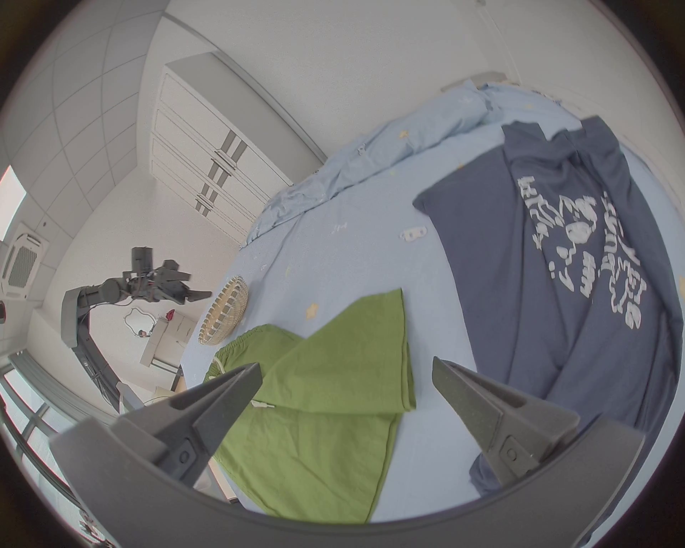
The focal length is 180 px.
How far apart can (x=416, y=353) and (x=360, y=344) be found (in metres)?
0.07

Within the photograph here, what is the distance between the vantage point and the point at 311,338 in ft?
0.87

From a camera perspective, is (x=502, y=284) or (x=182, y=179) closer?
(x=502, y=284)

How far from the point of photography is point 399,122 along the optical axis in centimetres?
51.8

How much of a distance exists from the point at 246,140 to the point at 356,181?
1099 mm

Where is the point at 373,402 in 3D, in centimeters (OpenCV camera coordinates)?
(3.2, 13.0, 16.3)

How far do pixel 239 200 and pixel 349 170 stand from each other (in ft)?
5.04

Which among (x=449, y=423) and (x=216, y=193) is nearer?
(x=449, y=423)

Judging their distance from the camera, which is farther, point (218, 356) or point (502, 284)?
point (218, 356)

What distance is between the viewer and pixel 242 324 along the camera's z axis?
54.1cm

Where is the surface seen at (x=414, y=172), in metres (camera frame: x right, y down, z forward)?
(0.188, -0.261, 0.417)

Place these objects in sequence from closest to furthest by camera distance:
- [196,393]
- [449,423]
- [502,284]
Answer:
[196,393], [449,423], [502,284]

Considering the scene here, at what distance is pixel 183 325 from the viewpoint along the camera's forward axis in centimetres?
240.8

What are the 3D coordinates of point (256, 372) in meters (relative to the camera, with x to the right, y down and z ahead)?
(-0.044, 0.051, 0.084)

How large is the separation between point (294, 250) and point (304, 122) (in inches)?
57.36

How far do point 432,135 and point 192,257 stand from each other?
287.6 cm

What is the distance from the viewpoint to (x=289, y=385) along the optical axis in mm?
239

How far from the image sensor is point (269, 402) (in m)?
0.26

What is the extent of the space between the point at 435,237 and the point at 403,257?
2.40 inches

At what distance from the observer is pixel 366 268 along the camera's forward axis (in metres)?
0.33

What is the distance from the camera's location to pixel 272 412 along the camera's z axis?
0.26m

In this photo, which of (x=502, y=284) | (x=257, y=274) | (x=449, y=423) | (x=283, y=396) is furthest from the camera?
(x=257, y=274)

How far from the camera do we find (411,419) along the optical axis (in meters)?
0.15
